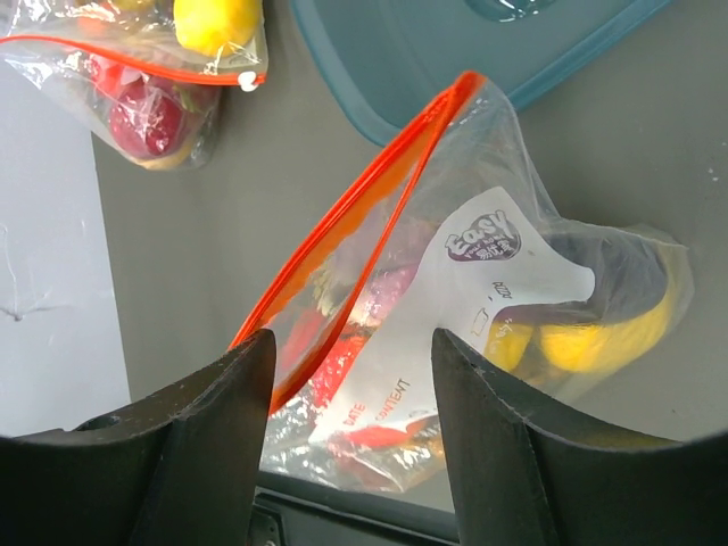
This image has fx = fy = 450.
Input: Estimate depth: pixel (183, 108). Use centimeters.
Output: 41.3
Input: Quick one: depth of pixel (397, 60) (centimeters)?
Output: 34.7
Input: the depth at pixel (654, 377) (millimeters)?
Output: 277
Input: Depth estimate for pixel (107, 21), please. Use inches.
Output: 16.3
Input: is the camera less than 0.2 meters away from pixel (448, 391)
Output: yes
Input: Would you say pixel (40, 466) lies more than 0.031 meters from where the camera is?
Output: yes
